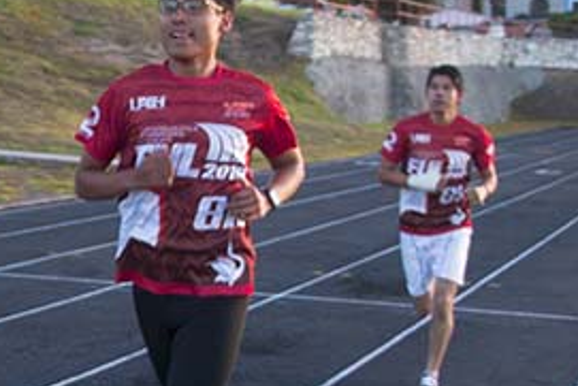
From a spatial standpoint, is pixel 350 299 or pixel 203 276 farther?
pixel 350 299

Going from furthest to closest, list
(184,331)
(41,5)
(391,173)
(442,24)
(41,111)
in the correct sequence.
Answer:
(442,24), (41,5), (41,111), (391,173), (184,331)

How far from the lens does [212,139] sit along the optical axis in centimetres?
482

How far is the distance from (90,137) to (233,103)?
1.72 feet

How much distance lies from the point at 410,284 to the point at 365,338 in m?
1.92

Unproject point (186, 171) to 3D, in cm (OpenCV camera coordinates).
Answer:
(-35, -7, 478)

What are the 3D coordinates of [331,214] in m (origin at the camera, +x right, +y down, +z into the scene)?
(0.63, 0.32, 20.88)

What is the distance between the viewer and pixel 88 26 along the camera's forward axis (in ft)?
150

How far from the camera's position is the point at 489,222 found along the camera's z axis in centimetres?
2051

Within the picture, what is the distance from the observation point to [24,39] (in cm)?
4310

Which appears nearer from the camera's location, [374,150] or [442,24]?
[374,150]

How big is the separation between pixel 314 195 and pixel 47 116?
46.1 feet

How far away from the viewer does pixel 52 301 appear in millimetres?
12218

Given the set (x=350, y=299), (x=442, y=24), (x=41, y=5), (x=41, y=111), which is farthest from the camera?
(x=442, y=24)

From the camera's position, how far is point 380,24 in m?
55.6

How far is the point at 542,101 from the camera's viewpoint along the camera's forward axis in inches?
2700

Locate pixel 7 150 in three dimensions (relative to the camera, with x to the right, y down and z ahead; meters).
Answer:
(-6.00, -0.92, 29.59)

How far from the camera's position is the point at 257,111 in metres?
4.97

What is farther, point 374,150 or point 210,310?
point 374,150

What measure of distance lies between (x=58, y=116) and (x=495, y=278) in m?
23.6

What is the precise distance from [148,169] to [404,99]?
50.7m

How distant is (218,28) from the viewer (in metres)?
4.95

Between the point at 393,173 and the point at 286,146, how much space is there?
12.0 ft
